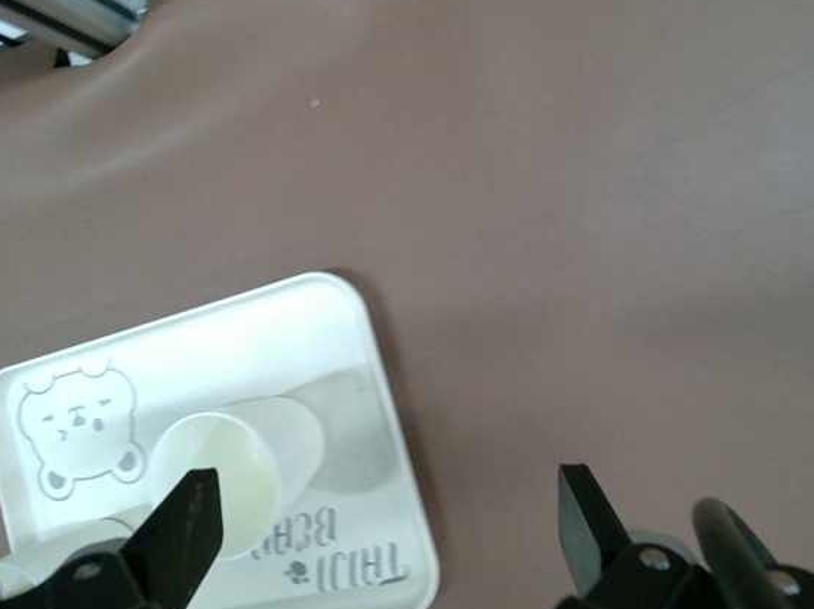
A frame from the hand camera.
How far forward is the cup @ 264,445, measured from the fingertips along where the gripper points?
Around 128 mm.
Is the target, the cup @ 264,445, left or right of where the fingers are?
Left.
